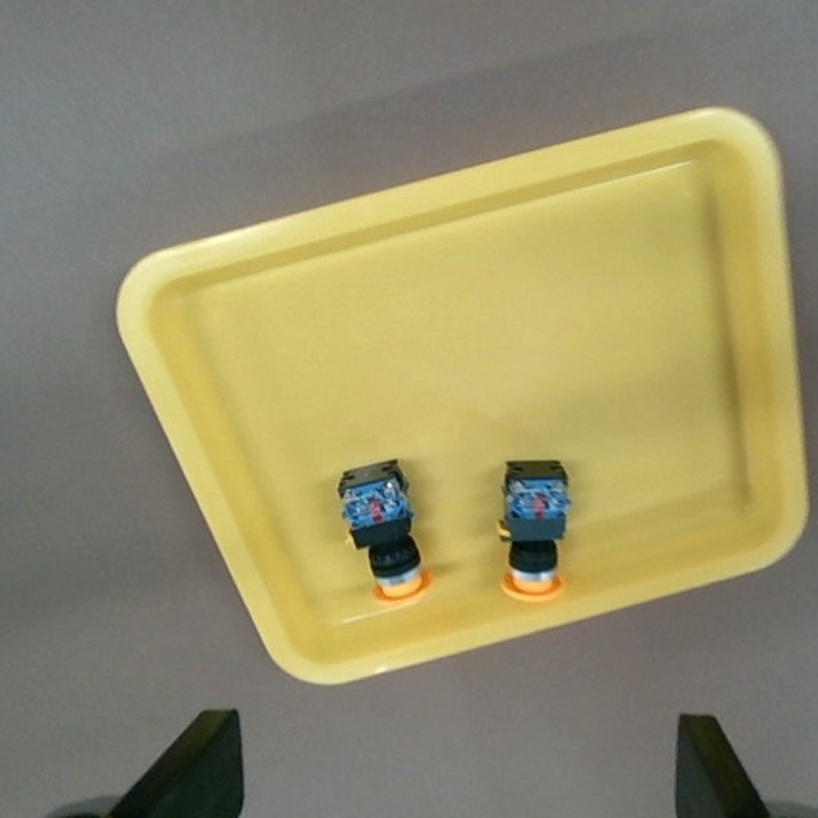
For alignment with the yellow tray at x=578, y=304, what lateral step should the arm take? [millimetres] My estimate is 47 millimetres to the right.
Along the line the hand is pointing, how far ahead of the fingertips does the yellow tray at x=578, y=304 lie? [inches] I'd say 10.2 inches.
